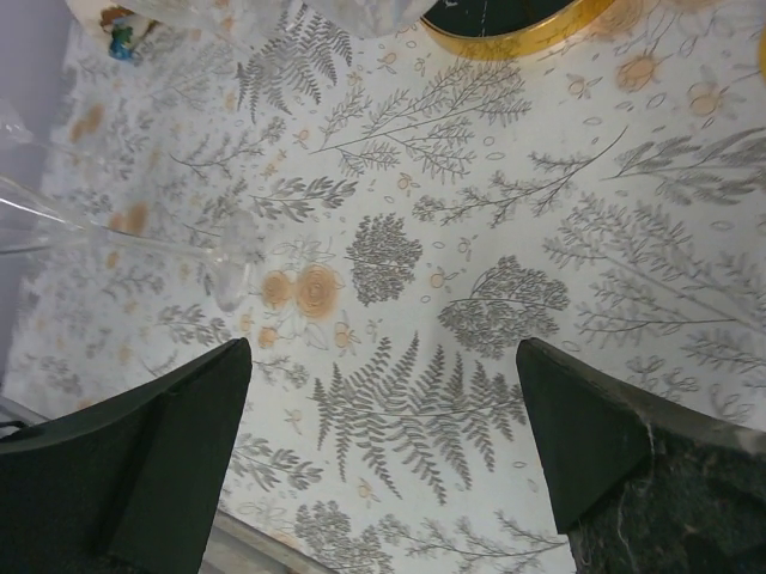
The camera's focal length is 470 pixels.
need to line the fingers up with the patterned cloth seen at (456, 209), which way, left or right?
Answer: Right.
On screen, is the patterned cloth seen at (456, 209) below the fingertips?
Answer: No.
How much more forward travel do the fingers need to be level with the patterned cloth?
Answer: 0.15 m.
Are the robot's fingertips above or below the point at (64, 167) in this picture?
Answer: Below.
